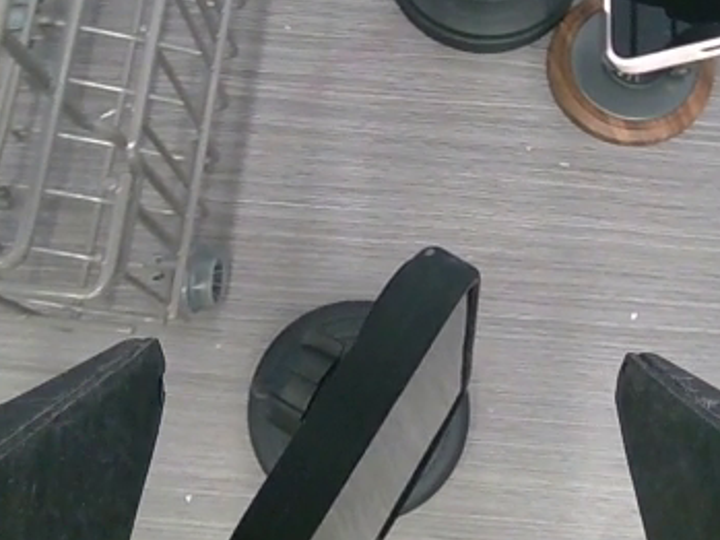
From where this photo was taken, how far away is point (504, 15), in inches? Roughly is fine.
I'd estimate 17in.
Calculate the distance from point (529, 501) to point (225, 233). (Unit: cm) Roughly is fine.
Straight line: 21cm.
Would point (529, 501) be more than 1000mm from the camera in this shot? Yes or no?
no
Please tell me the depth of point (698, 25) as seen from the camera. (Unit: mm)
That's 348mm.
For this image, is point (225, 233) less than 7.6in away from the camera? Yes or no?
no
